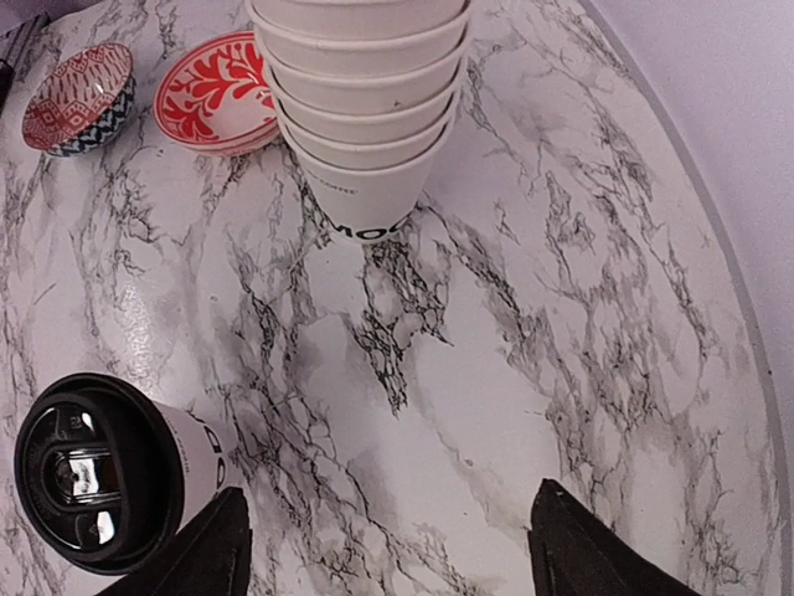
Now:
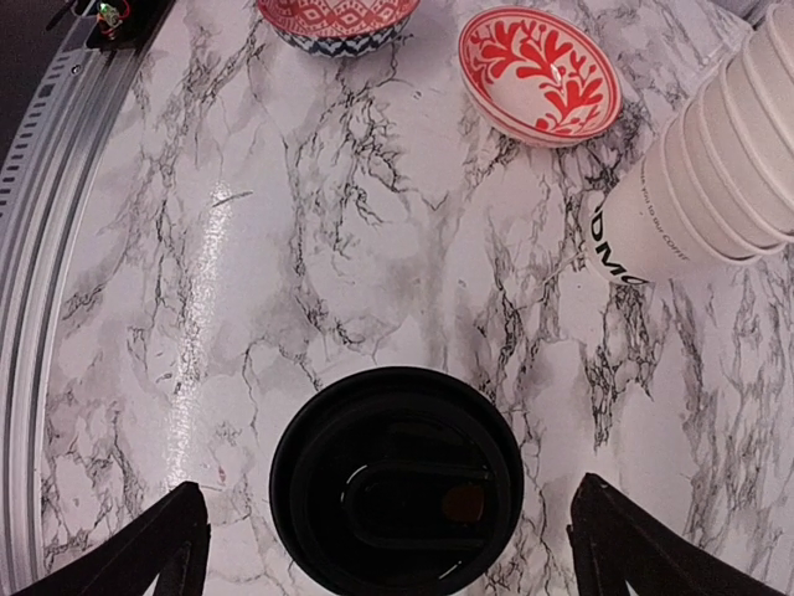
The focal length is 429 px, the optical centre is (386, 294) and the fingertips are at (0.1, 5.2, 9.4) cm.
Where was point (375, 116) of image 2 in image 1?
[129, 185]
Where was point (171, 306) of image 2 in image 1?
[24, 391]
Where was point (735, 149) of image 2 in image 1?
[297, 85]
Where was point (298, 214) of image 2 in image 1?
[87, 288]
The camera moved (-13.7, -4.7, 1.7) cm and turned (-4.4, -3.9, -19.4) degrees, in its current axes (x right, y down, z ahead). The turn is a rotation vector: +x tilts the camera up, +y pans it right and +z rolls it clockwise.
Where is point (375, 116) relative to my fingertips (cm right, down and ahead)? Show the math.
In image 1: (129, 185)
Lens distortion: too large to triangulate
Estimated depth ≈ 28.5 cm
Right of the camera ≈ -0.8 cm
Down from the camera ≈ -12.6 cm
From the fingertips = (right, down, depth) - fingertips = (-0.8, -12.6, 28.5) - (0.1, 5.2, 9.4) = (-0.9, -17.8, 19.1) cm
If I closed now, would that point be between the fingertips? no
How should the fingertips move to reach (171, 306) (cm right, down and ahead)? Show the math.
In image 1: (24, 391)
Lens distortion: too large to triangulate
Estimated depth ≈ 25.0 cm
Right of the camera ≈ -13.7 cm
Down from the camera ≈ 0.7 cm
From the fingertips = (right, down, depth) - fingertips = (-13.7, 0.7, 25.0) - (0.1, 5.2, 9.4) = (-13.8, -4.5, 15.6) cm
If I closed now, would that point be between the fingertips? no
